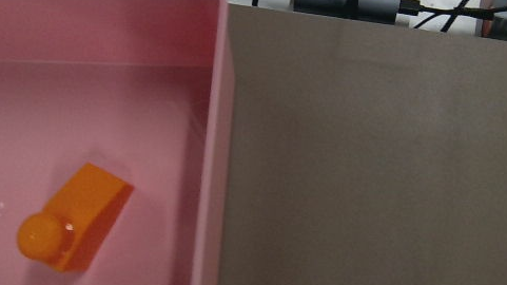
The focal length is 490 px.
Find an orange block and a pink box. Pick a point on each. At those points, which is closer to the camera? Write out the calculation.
Orange block: at (62, 235), depth ≈ 28.4 cm
Pink box: at (58, 74), depth ≈ 33.2 cm
Comparison: 28.4 < 33.2
Closer to the camera: orange block
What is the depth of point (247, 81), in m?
0.327
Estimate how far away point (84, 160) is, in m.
0.316
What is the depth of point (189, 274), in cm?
29.8
